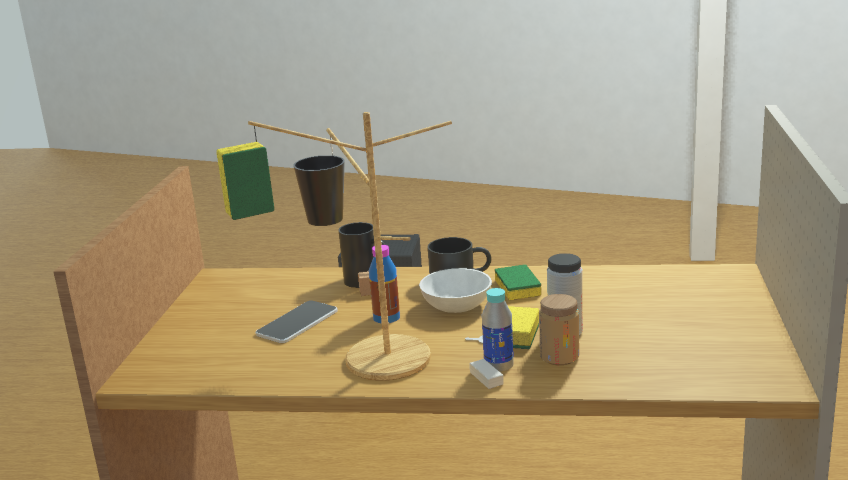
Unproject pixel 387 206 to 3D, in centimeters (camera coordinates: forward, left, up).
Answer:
(514.0, 19.2, 17.6)

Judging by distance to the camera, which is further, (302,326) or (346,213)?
(346,213)

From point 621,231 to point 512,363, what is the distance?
3.069 metres

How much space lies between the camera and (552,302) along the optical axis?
1.612 meters

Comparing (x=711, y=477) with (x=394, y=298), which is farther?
(x=711, y=477)

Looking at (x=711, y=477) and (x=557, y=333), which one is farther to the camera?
(x=711, y=477)

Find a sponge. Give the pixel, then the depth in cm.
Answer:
(245, 180), 142.9 cm

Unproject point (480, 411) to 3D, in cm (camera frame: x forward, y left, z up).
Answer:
(155.6, -9.0, -27.3)

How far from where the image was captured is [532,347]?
1.694 metres

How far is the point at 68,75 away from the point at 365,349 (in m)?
5.371

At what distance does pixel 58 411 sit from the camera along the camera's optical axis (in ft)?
11.090

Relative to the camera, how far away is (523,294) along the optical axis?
6.155 feet

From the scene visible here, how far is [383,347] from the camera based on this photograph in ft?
5.580

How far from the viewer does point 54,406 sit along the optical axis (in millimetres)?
3414

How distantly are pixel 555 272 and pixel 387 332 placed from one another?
0.998ft

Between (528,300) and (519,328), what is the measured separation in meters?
0.187

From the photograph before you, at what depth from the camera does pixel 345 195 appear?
210.79 inches

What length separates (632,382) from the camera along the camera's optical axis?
156.3 cm
